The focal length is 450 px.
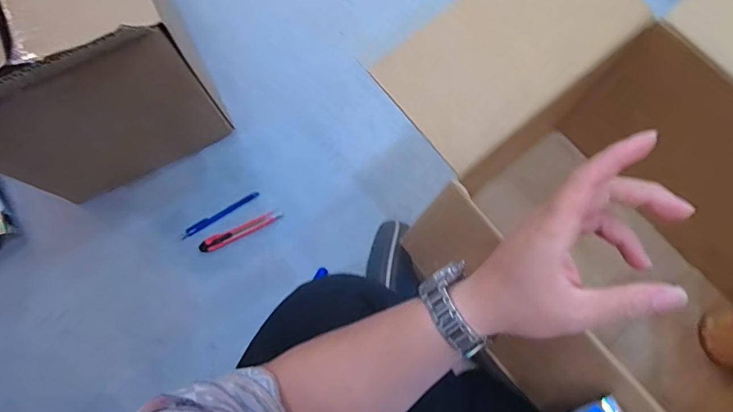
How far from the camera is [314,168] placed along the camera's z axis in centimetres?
73.3

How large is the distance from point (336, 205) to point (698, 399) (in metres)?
0.590

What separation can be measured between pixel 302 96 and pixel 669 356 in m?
0.698

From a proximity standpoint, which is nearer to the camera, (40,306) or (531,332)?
(531,332)

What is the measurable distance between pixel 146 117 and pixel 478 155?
17.09 inches

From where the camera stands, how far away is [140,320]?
2.277 ft

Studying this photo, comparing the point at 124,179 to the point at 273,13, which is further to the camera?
the point at 273,13

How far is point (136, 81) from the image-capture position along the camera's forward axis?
1.719 feet

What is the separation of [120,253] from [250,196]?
0.736ft

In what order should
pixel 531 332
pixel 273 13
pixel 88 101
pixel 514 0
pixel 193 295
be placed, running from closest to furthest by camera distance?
pixel 531 332 → pixel 514 0 → pixel 88 101 → pixel 193 295 → pixel 273 13

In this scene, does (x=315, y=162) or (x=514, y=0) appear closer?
(x=514, y=0)

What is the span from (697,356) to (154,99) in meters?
0.823

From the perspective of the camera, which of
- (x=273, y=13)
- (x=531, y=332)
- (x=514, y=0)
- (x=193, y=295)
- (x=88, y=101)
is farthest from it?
(x=273, y=13)

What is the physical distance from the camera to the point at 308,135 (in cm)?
74.9

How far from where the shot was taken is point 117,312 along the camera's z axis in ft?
2.291

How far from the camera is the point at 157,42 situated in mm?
498

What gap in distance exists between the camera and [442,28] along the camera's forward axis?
1.497ft

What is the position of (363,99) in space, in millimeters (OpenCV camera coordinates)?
(-4, -181, 751)

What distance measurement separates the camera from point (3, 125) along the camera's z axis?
499mm

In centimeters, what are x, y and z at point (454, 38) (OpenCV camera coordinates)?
(9.0, -17.2, 45.6)

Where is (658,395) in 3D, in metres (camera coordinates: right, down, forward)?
(0.434, 0.282, 0.663)

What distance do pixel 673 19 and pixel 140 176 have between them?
0.770 meters

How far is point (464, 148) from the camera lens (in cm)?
43.2
